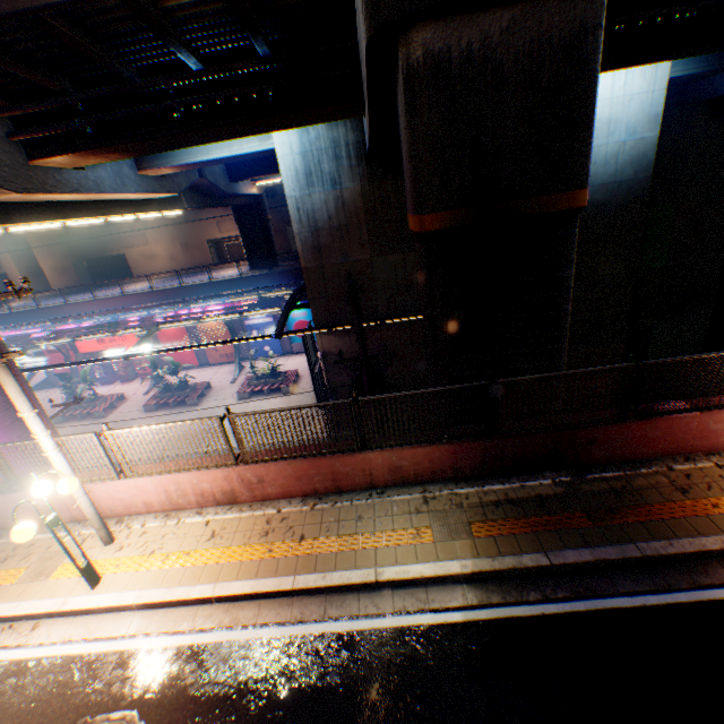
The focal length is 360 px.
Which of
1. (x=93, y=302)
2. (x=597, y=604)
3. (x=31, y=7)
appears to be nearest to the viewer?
(x=597, y=604)

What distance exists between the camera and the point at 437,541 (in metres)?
6.32

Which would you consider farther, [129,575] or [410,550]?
[129,575]

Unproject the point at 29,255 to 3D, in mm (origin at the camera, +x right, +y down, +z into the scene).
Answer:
(-46461, -14959, 50656)

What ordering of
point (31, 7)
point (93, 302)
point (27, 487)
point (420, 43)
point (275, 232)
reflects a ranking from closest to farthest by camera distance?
1. point (420, 43)
2. point (31, 7)
3. point (27, 487)
4. point (93, 302)
5. point (275, 232)

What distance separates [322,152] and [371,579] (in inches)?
594

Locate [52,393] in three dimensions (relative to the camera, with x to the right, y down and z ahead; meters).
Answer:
(-27.34, 2.75, 31.98)

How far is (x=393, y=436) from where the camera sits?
7.00 meters

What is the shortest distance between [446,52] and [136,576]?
10.5 metres

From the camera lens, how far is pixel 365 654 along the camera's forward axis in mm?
5109

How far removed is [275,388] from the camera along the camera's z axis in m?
25.8

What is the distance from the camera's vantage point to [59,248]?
157ft

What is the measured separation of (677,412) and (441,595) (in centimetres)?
546

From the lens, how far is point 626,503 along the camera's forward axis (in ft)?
21.1

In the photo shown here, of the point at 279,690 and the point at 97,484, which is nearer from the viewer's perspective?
the point at 279,690

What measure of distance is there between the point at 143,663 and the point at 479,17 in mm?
11152

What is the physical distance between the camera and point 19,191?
32.1 ft

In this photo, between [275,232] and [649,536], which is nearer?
[649,536]

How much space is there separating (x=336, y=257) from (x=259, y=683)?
14.7 metres

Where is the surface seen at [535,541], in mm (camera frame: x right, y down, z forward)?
(2897, 2991, 6039)

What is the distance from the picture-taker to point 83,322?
23156 millimetres

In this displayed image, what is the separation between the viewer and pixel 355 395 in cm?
681

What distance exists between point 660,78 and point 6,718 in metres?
24.2
